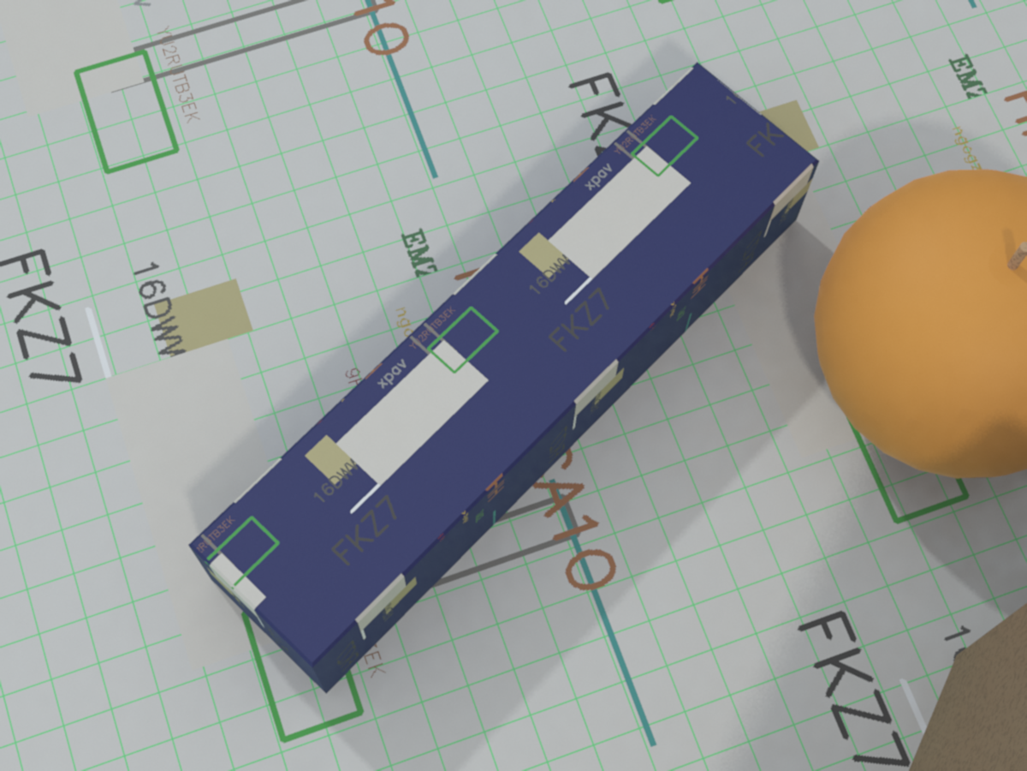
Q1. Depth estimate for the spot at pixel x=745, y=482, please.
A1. roughly 45 centimeters

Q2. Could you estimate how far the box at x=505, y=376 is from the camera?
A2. roughly 42 centimeters

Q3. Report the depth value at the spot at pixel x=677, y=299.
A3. roughly 43 centimeters

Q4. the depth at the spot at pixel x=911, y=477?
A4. roughly 45 centimeters

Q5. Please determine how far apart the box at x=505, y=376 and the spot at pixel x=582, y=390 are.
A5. roughly 2 centimeters

